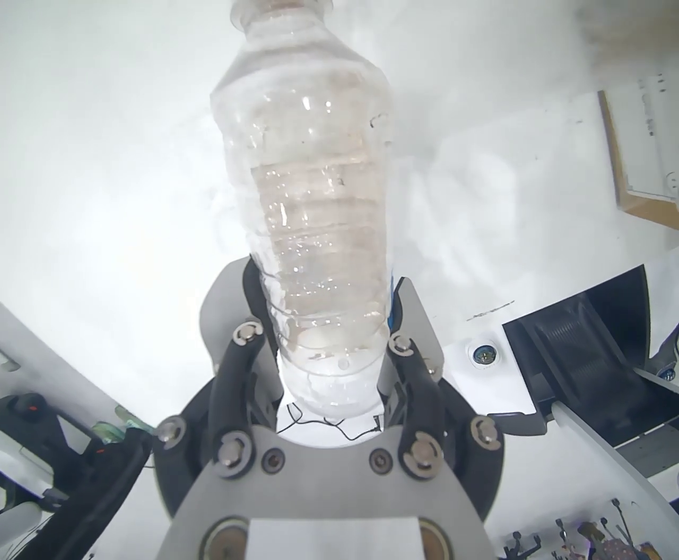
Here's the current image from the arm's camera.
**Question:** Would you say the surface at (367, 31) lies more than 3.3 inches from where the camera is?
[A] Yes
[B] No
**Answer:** A

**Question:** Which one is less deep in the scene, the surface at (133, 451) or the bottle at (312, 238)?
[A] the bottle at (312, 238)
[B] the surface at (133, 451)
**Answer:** A

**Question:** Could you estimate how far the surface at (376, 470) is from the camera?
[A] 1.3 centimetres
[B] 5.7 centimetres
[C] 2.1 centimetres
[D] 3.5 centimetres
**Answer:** B

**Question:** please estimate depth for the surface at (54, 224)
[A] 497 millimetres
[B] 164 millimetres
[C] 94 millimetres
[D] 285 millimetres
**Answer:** B

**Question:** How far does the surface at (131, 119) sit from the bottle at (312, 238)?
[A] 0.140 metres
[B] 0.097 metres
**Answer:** A

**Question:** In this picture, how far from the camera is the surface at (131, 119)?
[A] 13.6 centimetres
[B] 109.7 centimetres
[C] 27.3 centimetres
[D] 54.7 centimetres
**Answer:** A

